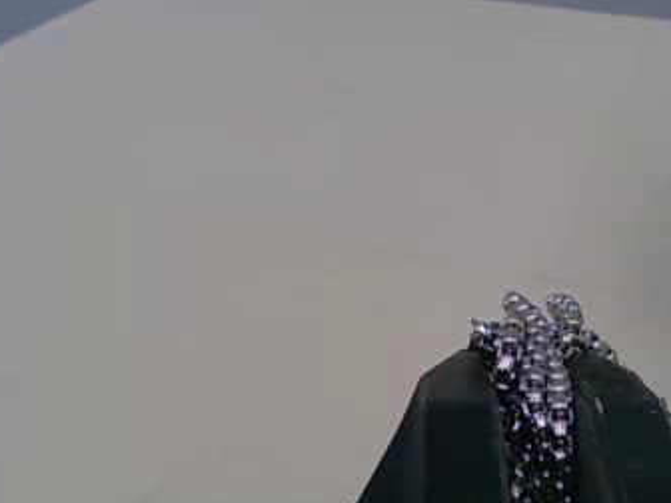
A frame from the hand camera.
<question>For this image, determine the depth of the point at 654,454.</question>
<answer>6.5 centimeters</answer>
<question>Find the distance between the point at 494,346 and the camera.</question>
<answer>8.5 centimeters</answer>
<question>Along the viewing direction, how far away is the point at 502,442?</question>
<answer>6.8 centimeters</answer>
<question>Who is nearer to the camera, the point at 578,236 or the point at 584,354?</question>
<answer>the point at 584,354</answer>
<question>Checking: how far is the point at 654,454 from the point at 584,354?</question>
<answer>1.8 centimeters</answer>
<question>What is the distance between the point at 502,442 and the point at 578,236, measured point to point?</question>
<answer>29.7 centimeters</answer>
